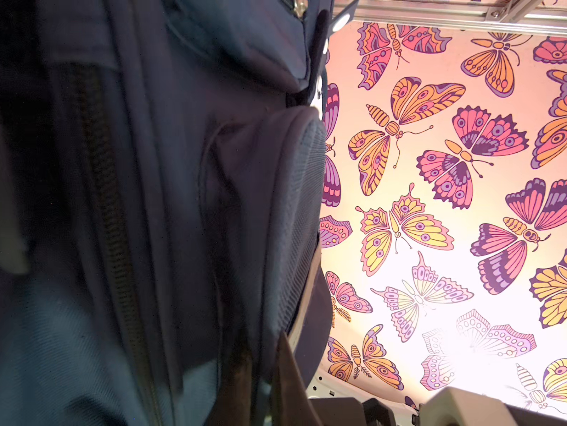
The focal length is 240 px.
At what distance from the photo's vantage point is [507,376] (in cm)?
71.6

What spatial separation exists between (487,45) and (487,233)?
430 millimetres

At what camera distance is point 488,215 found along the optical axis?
2.190ft

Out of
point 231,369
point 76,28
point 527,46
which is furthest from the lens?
point 527,46

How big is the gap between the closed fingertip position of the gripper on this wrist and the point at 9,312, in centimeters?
7.7

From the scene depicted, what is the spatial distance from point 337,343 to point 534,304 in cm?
51.1

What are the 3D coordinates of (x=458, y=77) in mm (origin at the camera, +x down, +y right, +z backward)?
(-317, 433, -635)

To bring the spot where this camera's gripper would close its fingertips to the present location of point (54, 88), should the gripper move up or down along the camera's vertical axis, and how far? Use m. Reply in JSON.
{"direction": "up", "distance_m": 0.073}

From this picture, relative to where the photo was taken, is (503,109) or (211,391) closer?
(211,391)

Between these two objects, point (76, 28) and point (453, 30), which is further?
point (453, 30)

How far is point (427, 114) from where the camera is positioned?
0.659 meters

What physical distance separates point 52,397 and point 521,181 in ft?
2.873

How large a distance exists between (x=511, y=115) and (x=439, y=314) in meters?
0.508

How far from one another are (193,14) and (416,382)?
978 mm

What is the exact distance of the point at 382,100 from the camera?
2.216 feet

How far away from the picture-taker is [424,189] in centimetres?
68.8

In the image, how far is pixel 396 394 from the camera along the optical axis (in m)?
0.789

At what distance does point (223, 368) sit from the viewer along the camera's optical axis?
7.3 centimetres

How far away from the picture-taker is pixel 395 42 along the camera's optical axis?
0.650 metres

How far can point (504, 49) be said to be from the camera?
610 millimetres

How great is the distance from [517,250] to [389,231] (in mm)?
294

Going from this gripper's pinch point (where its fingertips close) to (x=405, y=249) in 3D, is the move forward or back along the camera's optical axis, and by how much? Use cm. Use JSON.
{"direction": "forward", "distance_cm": 62.6}

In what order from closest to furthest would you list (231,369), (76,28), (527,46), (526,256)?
(76,28) → (231,369) → (527,46) → (526,256)

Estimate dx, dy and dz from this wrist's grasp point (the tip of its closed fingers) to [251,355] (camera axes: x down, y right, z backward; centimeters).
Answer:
(-0.5, -0.1, 1.6)

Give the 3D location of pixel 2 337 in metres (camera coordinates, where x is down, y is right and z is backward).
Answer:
(0.032, -0.076, -0.058)

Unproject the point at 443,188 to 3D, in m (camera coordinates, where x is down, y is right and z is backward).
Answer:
(-0.061, 0.421, -0.678)
